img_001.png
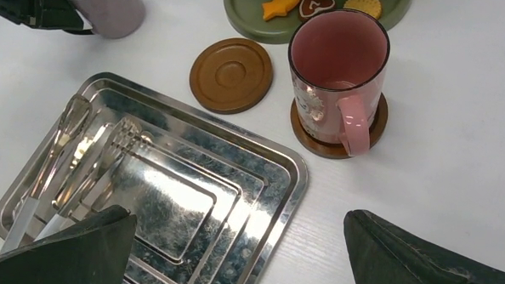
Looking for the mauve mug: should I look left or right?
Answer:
right
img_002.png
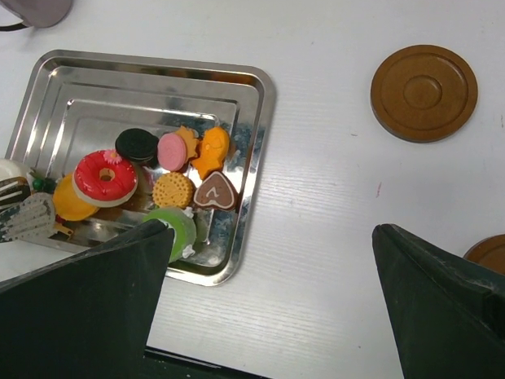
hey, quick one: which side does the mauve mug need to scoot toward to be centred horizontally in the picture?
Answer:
right
